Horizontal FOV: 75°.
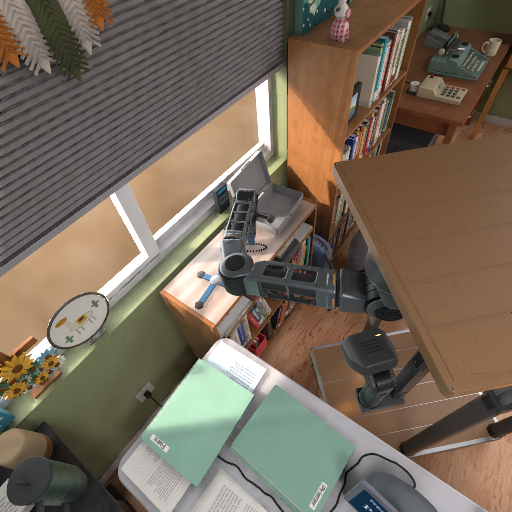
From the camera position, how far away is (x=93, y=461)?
4.751 feet

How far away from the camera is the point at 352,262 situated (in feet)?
6.223

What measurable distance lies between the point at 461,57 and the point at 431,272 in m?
2.331

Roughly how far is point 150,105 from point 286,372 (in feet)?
4.906

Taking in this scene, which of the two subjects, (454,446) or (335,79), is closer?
(335,79)

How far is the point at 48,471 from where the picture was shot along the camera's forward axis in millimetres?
785

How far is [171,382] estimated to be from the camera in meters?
1.739

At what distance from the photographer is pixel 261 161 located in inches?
59.13

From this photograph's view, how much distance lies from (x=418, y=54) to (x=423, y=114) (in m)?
0.846

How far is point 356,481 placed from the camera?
94.1cm

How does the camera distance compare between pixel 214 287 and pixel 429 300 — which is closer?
pixel 429 300

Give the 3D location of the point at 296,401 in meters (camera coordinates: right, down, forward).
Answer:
(0.131, 0.469, 1.066)

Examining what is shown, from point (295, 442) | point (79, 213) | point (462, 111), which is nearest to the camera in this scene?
point (79, 213)

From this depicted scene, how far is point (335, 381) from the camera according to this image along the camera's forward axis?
1672 millimetres

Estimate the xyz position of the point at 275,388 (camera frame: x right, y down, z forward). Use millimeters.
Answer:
(65, 439, 1096)

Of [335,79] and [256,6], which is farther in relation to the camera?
[335,79]

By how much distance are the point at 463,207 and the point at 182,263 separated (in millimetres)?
998

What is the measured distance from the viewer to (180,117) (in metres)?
1.040

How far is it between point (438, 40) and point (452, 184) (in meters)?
2.475

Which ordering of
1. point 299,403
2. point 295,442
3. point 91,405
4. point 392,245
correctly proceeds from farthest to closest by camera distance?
point 91,405, point 299,403, point 295,442, point 392,245

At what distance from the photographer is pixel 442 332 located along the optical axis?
1.807 ft

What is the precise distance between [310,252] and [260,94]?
830 mm

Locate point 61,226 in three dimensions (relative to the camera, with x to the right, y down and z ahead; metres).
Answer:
(-0.504, -0.076, 0.856)
